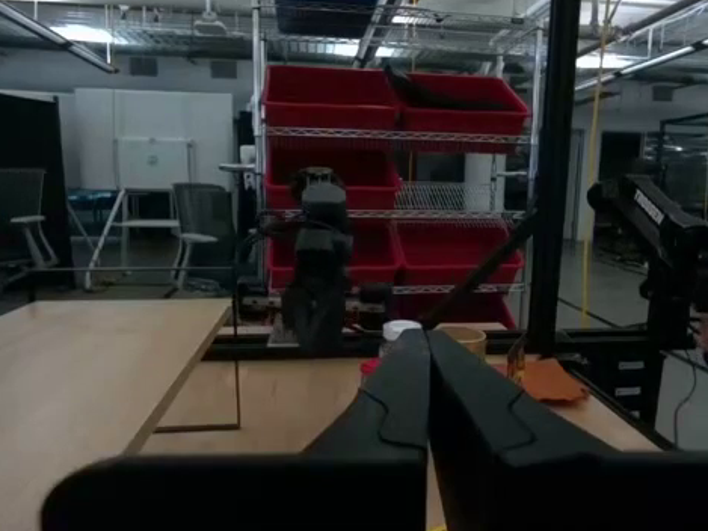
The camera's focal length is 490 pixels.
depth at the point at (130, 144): 4.600 m.
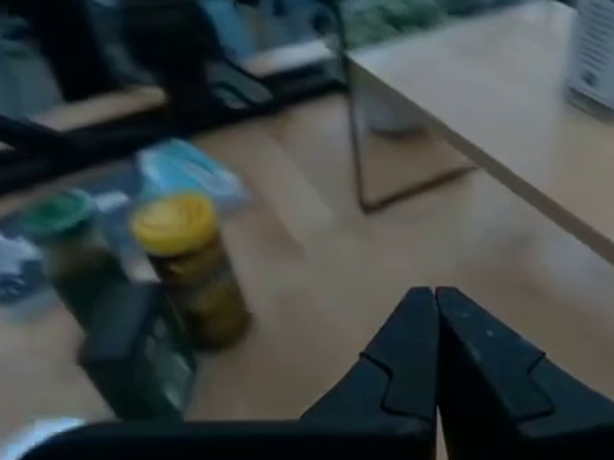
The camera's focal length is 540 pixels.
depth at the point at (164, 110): 0.656 m.
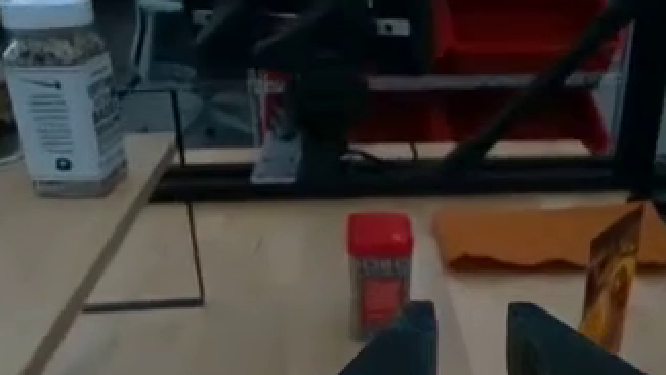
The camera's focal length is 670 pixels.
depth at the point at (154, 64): 3.346 m.
